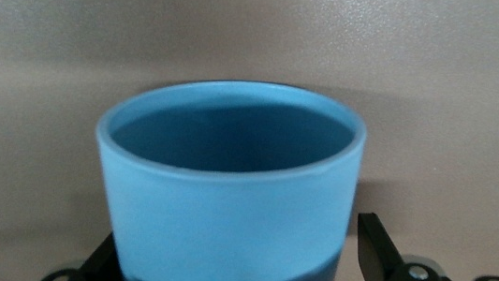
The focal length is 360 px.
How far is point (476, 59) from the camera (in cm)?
14.3
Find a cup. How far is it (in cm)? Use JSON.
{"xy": [231, 203], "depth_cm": 8.8}
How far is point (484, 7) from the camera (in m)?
0.139
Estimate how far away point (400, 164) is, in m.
0.150
